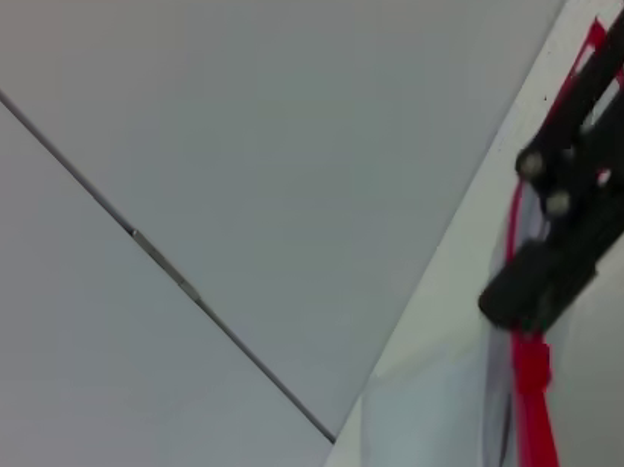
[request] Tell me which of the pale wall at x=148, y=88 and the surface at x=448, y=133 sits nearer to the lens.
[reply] The pale wall at x=148, y=88
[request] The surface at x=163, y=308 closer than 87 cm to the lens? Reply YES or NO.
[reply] YES
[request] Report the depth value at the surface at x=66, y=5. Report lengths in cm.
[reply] 36.5 cm
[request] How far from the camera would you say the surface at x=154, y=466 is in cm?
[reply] 38.8 cm
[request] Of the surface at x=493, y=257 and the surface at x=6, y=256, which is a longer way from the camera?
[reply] The surface at x=493, y=257
